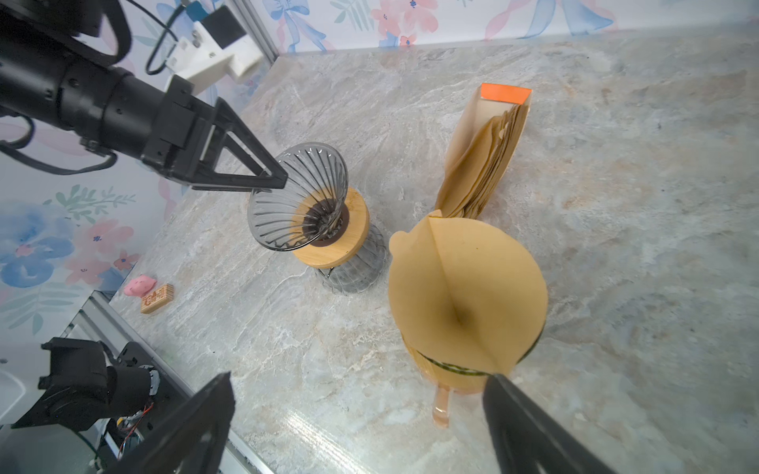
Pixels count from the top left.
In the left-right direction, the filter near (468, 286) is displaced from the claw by 89 millimetres right.
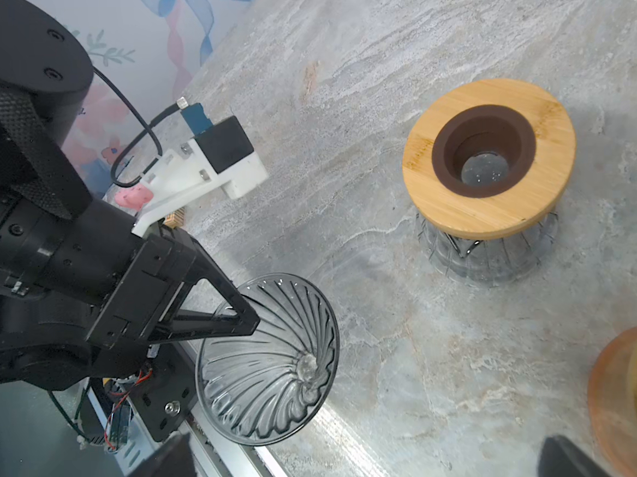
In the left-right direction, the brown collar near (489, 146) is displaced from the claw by 80 millimetres right.
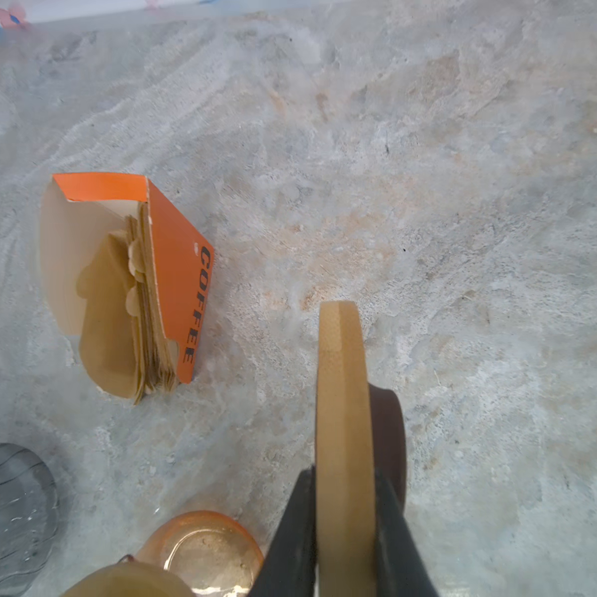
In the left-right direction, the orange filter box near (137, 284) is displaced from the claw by 122 millimetres left.
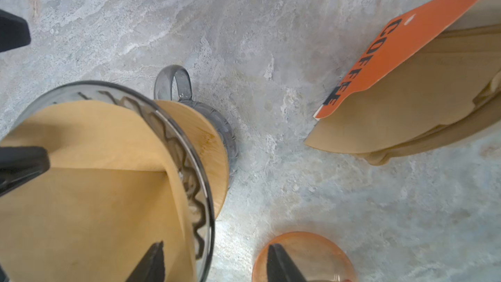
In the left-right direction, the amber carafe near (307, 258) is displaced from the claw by 98 millimetres right.
